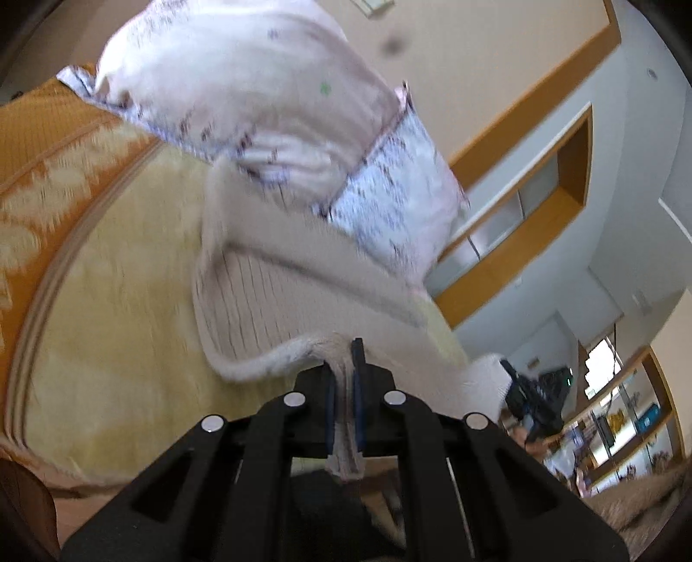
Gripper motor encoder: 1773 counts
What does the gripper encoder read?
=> 1773 counts
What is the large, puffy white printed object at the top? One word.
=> Pillow
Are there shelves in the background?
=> Yes, there are shelves in the background.
How far back from the lens is the surface at 224,425, in mm? A rough figure will do. Just the number.
=> 66
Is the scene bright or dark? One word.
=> Bright
Is the surface at 231,290 at a shallower depth than the spot at 267,87? Return a boolean.
=> true
How do the yellow blanket at 120,337 and the sweater at 267,303 compare, which is closer to the camera?
=> yellow blanket
